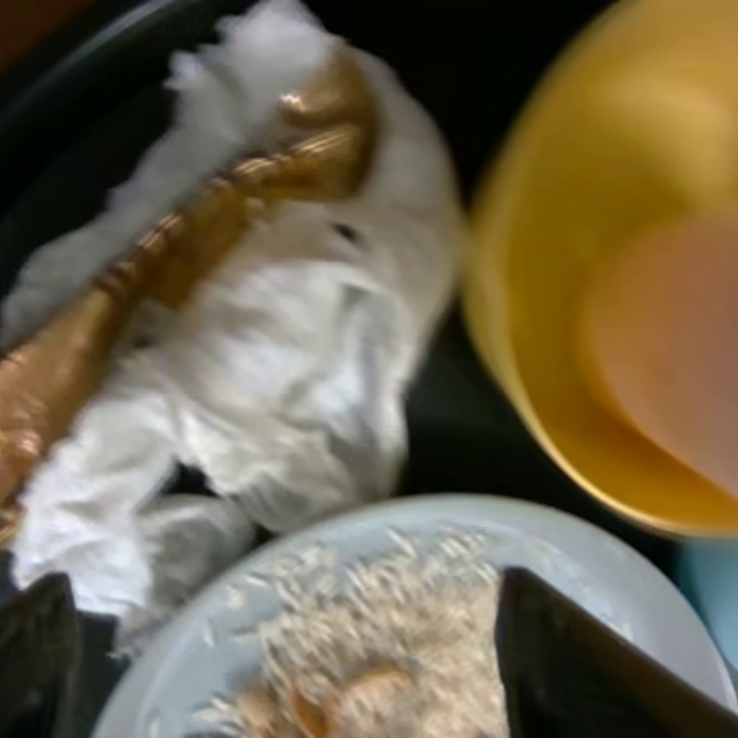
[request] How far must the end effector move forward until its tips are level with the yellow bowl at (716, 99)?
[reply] 102 mm.
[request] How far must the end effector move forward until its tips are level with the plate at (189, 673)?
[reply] 51 mm.
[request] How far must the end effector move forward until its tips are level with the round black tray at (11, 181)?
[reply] 89 mm.
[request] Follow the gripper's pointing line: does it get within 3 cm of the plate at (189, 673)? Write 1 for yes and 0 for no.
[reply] 0
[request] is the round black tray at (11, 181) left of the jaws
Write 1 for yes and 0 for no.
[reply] 1
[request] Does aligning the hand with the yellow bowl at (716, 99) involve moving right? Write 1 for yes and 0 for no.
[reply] 1
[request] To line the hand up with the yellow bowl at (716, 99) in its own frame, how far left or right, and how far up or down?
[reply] Right 103 mm, up 61 mm.
